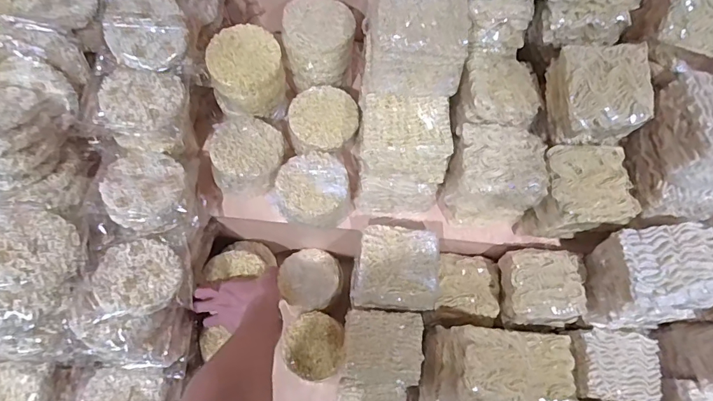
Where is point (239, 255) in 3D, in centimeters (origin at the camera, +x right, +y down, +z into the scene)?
(-19.6, 9.3, 76.8)

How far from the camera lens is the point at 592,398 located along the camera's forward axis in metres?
0.71

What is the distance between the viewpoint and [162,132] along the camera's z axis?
0.68 meters

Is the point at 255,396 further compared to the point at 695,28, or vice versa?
the point at 695,28

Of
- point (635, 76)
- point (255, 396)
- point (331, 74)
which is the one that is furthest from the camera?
point (331, 74)

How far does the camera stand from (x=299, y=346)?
0.79 metres

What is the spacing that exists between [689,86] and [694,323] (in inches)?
15.17

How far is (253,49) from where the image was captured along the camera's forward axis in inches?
28.45

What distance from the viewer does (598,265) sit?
68.7cm

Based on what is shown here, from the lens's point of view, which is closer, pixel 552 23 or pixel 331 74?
pixel 552 23

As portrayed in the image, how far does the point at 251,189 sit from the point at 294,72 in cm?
20.9

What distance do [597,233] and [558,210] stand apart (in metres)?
0.11

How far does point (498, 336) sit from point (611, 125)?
34.0 cm

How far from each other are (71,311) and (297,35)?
1.658ft

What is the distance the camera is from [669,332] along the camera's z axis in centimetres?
73.4

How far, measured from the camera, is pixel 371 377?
27.52 inches

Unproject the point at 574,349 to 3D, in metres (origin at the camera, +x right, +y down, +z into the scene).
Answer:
(0.365, 0.250, 0.750)

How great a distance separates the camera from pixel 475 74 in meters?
0.68

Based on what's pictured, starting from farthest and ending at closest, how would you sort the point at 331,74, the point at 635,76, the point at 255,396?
the point at 331,74, the point at 635,76, the point at 255,396

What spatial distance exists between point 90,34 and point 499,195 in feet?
2.09

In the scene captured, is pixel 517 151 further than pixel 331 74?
No

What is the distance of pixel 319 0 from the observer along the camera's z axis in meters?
0.75

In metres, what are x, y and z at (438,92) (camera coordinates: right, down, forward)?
(0.118, -0.154, 0.651)
